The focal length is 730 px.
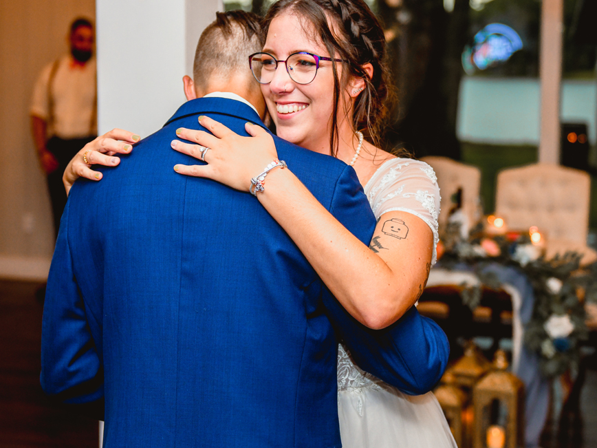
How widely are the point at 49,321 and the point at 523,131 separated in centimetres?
546

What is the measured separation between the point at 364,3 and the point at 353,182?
18.2 inches

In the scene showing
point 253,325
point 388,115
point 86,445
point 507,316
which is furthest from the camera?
point 507,316

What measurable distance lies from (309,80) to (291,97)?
0.16ft

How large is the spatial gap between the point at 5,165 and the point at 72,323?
6.14 m

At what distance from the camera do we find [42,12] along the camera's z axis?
6.63 metres

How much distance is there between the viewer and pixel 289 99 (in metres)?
1.41

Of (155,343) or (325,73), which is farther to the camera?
(325,73)

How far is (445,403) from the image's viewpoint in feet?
10.7

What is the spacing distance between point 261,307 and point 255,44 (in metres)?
0.51

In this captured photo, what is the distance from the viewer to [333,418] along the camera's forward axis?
127cm

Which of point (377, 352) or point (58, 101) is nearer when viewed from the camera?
point (377, 352)

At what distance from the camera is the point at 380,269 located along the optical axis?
3.77 feet

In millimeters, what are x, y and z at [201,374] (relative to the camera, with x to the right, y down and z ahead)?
(-150, 233, 1136)

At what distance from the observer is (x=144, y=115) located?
5.95 feet

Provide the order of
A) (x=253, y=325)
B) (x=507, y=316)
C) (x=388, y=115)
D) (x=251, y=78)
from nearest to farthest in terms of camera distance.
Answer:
(x=253, y=325) → (x=251, y=78) → (x=388, y=115) → (x=507, y=316)

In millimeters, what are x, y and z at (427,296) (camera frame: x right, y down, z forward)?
(743, 416, 4223)

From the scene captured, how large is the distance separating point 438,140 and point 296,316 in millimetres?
5423

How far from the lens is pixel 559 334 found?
3.42 m

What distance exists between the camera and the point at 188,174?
3.72ft

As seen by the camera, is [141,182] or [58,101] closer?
[141,182]

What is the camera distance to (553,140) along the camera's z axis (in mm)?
5991

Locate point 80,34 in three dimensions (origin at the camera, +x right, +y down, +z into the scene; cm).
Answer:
(-171, -149, 573)
